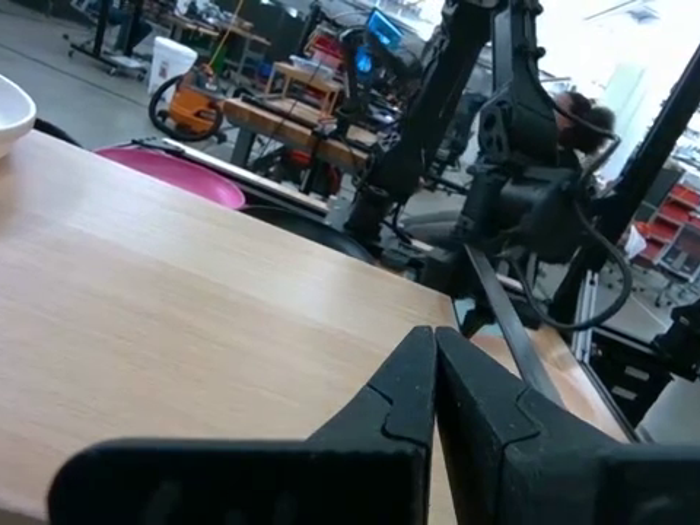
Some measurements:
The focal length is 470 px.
- How far away does point (463, 41) sit from the point where this was shot, in cm? Round it. Return JSON.
- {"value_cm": 62}
- How far away does point (467, 38) sit from the point where this was shot, in cm? Round it. Return JSON.
- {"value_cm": 61}
- How far away does point (336, 67) sit from the point where this was shot, in cm? Round it. Return JSON.
- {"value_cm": 224}
- How far away does point (378, 159) sit from the point where this was shot, in cm? Round it. Return JSON.
- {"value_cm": 71}
- How far away does point (308, 91) sit from the point where this was shot, in cm? Round it. Return JSON.
- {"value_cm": 228}
- How far away does point (608, 463) sit from the point where this was shot, in cm? Round it. Return JSON.
- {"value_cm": 4}
- depth of point (273, 136)
I need it in cm. Round it. Return JSON.
- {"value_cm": 182}
- Please compute the straight-line distance between point (463, 41) and point (308, 91). I need it in cm. Round it. Return JSON.
- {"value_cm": 178}
